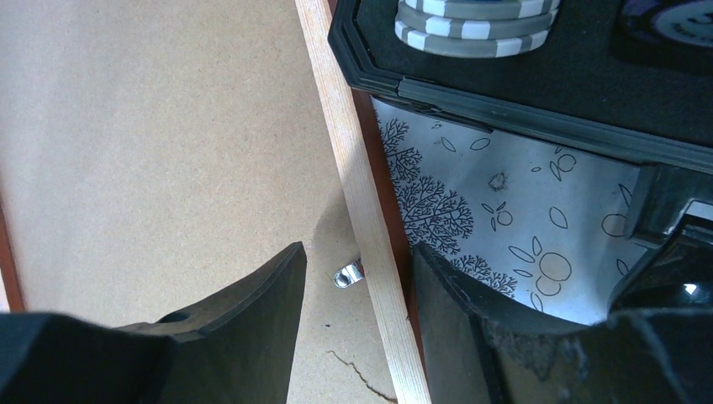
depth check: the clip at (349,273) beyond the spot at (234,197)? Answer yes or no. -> No
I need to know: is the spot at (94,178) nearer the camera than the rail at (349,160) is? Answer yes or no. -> No
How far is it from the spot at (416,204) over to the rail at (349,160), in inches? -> Somewhere around 1.3 in.
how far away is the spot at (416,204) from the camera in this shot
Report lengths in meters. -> 0.151 m or so.
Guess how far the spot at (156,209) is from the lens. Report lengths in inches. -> The camera is 8.1 in from the spot at (156,209).
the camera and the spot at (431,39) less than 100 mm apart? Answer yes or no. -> Yes
